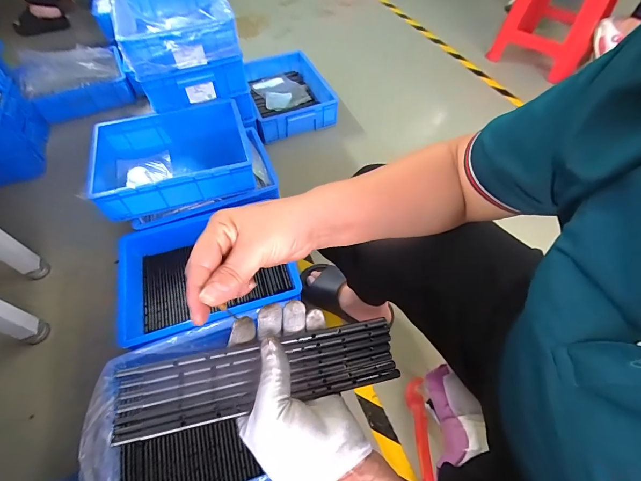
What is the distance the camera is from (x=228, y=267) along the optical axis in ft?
0.82

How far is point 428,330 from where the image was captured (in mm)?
488

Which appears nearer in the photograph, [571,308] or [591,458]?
[591,458]

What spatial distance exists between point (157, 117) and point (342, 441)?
41.59 inches

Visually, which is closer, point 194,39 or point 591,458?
point 591,458

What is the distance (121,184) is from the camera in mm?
972

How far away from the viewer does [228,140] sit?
1.09 meters

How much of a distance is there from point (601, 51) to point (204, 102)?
1.50m

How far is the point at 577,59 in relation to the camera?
1304 millimetres

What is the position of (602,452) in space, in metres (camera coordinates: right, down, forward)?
(0.157, 0.118, 0.182)

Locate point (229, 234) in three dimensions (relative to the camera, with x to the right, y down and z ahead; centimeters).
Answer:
(-7.2, -0.5, 26.0)

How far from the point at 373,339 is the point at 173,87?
991 mm

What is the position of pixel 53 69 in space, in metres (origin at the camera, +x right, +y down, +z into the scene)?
(-1.101, -0.705, 1.347)

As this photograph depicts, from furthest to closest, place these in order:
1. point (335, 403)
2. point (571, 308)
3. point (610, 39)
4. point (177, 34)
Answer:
point (610, 39)
point (177, 34)
point (335, 403)
point (571, 308)

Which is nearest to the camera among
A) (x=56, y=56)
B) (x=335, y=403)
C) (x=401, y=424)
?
(x=335, y=403)

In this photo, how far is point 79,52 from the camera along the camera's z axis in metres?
1.47

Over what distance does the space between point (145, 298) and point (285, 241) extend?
28.77 inches

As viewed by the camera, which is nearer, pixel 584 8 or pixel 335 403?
pixel 335 403

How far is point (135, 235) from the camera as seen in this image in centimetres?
87.0

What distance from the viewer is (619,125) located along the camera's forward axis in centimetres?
18.5

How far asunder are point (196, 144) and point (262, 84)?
0.54 m

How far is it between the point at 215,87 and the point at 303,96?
1.390ft

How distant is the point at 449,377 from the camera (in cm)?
50.0
